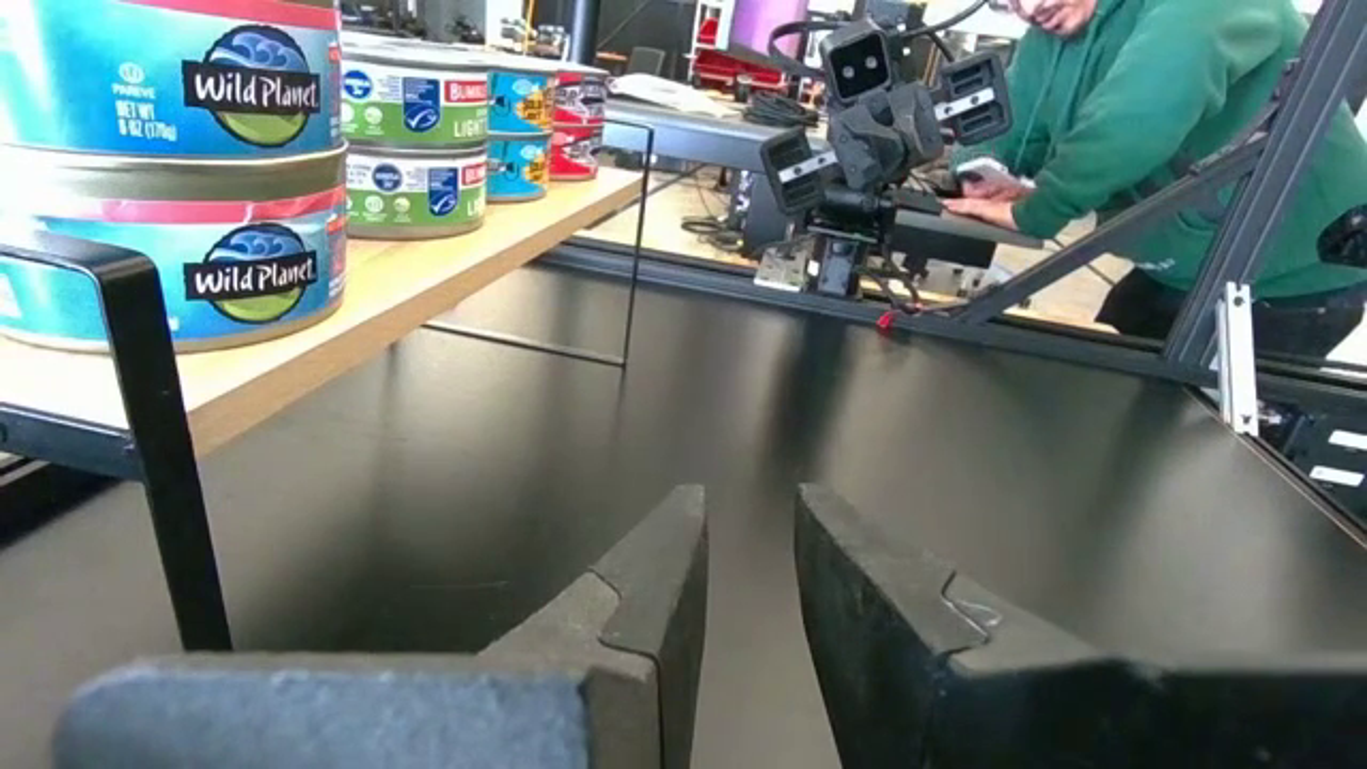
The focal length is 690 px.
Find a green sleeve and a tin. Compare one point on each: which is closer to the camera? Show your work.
Green sleeve: pixel (1028, 86), depth: about 91.8 cm
Tin: pixel (415, 191), depth: about 26.1 cm
Comparison: 26.1 < 91.8
Answer: tin
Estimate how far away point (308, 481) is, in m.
0.381
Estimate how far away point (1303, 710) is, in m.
0.035
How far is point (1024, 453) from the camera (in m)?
0.528
